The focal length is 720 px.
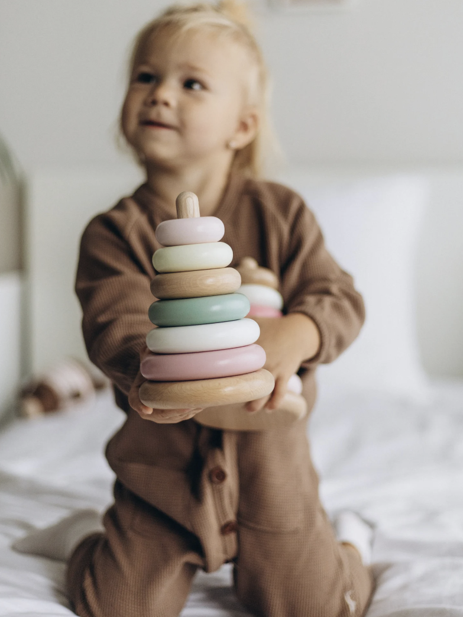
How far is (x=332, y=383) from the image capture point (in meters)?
1.78

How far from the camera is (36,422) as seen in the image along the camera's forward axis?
1.69 metres

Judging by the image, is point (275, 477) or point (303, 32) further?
point (303, 32)

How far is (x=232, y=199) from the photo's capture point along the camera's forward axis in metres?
1.00

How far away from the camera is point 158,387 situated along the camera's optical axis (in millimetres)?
621

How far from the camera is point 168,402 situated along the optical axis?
0.60 m

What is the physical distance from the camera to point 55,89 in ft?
7.70

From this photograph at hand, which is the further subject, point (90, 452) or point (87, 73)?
point (87, 73)

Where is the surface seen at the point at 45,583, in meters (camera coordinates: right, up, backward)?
(-0.23, -0.35, -0.91)

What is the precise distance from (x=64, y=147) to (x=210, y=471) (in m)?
1.75

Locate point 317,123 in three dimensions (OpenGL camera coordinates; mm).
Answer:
(266, 572, -2231)

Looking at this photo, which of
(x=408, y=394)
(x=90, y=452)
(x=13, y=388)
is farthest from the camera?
(x=13, y=388)

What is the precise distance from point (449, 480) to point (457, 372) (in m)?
0.95

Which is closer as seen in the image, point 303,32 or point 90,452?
point 90,452

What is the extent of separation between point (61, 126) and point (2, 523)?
1.55 metres

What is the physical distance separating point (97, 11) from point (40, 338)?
106cm

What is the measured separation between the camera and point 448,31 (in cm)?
215

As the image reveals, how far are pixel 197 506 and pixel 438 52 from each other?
1.79m

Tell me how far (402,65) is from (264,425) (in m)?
1.70

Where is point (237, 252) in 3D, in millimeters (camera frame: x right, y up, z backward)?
(8, 76, -978)

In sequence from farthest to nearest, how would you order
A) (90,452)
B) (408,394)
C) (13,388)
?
(13,388), (408,394), (90,452)

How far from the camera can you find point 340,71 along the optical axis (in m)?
2.20

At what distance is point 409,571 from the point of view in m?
0.93
